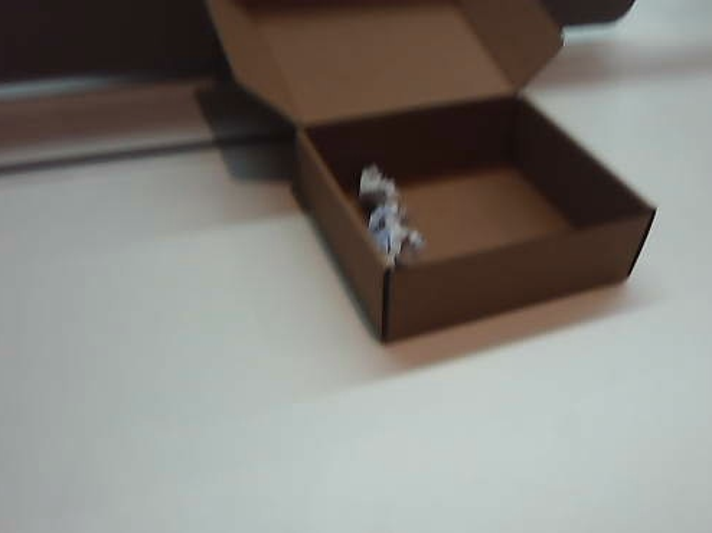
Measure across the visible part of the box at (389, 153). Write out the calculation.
Actual size: about 22.8 cm
Endpoints: (302, 199), (525, 83)
Size in pixels = sqrt((525 - 302)^2 + (199 - 83)^2) = 251 px
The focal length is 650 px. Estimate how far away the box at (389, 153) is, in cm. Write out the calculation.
Distance from the camera = focal length * actual size / size in pixels = 650 * 22.8 / 251 = 59.0 cm
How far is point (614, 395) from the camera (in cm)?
41.5
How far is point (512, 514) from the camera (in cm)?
35.1
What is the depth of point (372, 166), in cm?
55.8
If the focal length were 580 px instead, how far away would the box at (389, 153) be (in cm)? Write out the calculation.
Distance from the camera = focal length * actual size / size in pixels = 580 * 22.8 / 251 = 52.7 cm
